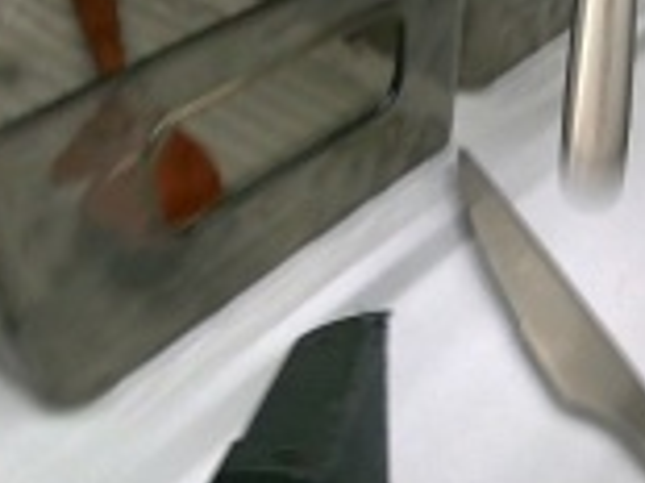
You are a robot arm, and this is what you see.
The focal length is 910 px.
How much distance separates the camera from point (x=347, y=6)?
22.1cm.
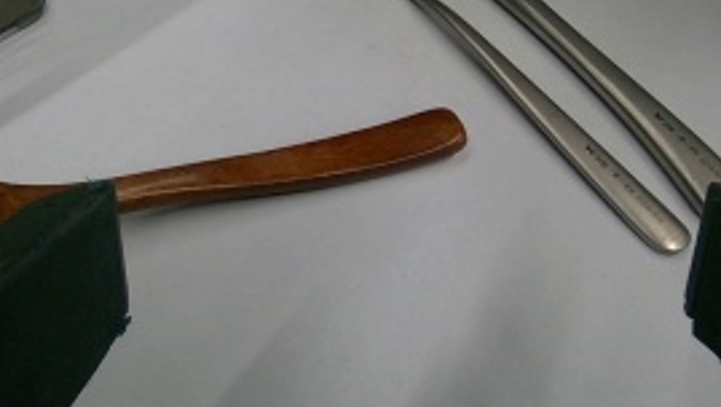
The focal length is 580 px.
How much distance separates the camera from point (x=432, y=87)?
19.0cm.
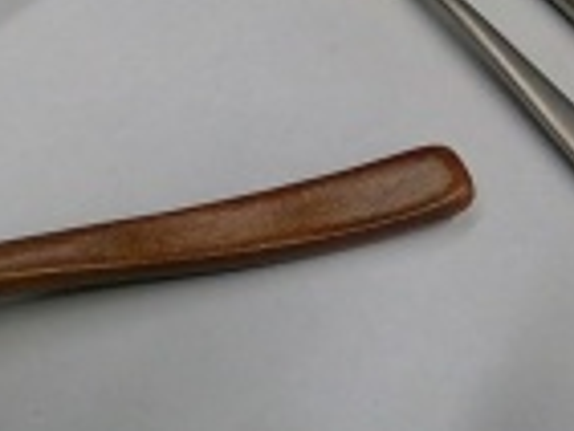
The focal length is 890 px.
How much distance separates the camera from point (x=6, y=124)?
17.9cm.
